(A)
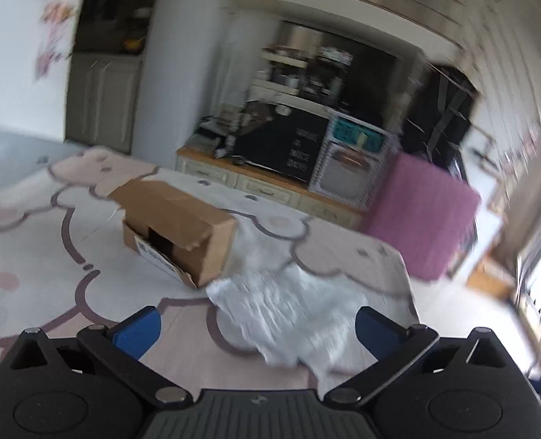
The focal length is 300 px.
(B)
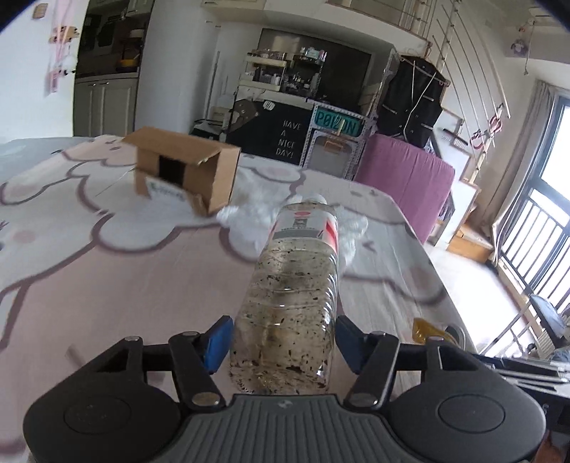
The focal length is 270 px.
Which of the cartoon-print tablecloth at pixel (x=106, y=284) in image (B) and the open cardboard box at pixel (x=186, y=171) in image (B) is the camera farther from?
the open cardboard box
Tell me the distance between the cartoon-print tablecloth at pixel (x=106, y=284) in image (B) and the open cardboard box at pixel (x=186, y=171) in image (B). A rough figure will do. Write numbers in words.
sixteen centimetres
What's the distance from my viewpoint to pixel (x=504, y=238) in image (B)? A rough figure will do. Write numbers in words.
two hundred eighteen centimetres
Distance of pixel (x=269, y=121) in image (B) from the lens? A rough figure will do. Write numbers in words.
one hundred eighty-three centimetres
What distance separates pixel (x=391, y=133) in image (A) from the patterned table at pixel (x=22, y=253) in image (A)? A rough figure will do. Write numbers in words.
one hundred ninety-five centimetres
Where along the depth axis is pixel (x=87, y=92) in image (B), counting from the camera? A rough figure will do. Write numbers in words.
one hundred fifty-four centimetres
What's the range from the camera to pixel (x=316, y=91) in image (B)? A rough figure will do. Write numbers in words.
one hundred seventy-seven centimetres
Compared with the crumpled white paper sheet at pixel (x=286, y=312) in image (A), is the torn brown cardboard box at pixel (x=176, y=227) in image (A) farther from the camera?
no
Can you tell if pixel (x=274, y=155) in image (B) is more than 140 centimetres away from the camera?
yes
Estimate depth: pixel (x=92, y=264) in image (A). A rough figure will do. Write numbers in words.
thirty-two centimetres
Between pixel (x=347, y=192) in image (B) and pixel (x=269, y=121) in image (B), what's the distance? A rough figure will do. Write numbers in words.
one hundred sixty-four centimetres
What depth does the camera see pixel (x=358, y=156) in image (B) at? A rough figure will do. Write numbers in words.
one hundred eighty-four centimetres
